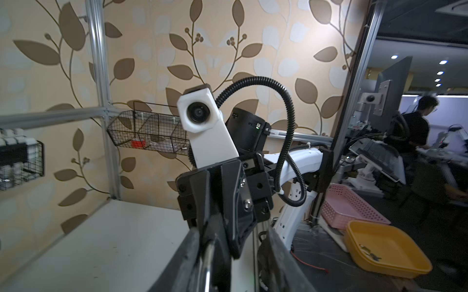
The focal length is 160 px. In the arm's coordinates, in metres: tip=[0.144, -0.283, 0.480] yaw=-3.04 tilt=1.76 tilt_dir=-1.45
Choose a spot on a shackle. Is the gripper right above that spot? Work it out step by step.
Shackle: pixel (209, 258)
Going straight down, the gripper lands at: (231, 249)
Gap right in the picture ~ -0.011 m
Gap up in the picture ~ -0.017 m
Picture right, in the arm's axes = (cos(yaw), sin(yaw)) = (cos(-3.04), sin(-3.04)) = (-0.995, -0.101)
Picture up, in the arm's axes = (-sin(yaw), cos(yaw)) = (0.101, -0.995)
Move = gap right * picture right + gap up * picture up = -0.011 * (-0.995, -0.101) + (-0.017) * (0.101, -0.995) = (0.009, 0.018) m
Goal = tip + move = (0.144, -0.283) + (0.009, 0.018) = (0.153, -0.265) m
Distance to move = sqrt(0.009**2 + 0.018**2) = 0.02012 m
Lined up (within 0.02 m)? 0.02012 >= 0.02, so no
